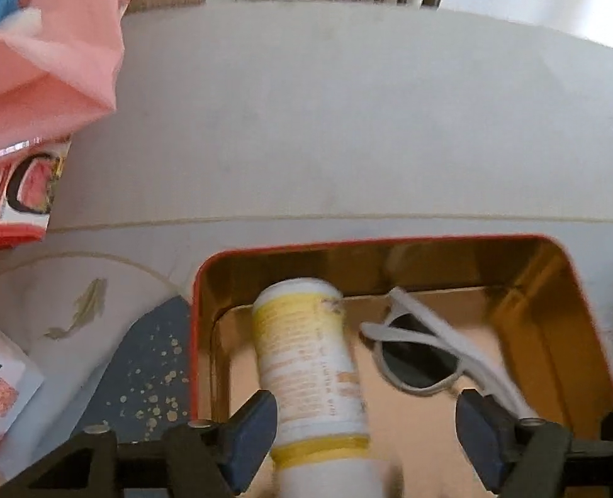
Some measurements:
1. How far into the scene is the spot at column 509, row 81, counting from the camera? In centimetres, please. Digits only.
40.6
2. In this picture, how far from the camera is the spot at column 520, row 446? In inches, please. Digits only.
3.6
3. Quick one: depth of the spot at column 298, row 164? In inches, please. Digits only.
13.1
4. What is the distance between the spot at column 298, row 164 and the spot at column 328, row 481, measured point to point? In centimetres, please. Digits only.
22.4
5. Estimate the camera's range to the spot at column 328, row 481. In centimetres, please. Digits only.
16.4
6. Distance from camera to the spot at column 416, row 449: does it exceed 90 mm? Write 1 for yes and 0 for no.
1
